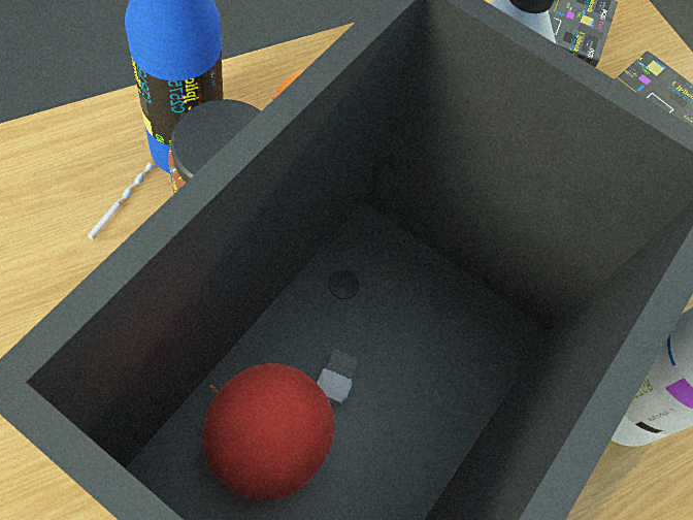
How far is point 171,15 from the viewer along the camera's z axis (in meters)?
0.42

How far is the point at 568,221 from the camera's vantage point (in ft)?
1.44

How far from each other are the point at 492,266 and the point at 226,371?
8.08 inches

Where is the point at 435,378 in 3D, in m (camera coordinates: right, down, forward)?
(0.063, 0.084, 0.510)

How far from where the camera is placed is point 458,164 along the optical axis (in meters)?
0.46

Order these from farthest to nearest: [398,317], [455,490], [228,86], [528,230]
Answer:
1. [228,86]
2. [398,317]
3. [528,230]
4. [455,490]

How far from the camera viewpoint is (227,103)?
0.47m

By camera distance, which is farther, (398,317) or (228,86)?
(228,86)

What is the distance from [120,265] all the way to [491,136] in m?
0.24

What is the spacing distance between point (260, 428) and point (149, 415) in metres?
0.08

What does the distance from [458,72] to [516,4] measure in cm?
8.3

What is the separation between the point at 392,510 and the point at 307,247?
186mm

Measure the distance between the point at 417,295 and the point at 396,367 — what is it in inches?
2.35

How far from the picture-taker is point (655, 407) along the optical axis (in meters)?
0.45

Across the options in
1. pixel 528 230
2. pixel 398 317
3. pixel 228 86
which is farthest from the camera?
pixel 228 86

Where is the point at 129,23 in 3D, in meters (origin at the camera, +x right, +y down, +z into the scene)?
(-0.134, -0.146, 0.434)

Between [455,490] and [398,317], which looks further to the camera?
[398,317]

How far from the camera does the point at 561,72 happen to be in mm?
361

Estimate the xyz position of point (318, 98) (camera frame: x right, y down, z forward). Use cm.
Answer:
(-1.3, -7.6, 33.7)

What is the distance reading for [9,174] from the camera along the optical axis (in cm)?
53.9

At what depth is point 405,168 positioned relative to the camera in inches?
19.72

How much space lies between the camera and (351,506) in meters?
0.46

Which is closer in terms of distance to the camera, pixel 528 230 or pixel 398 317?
pixel 528 230
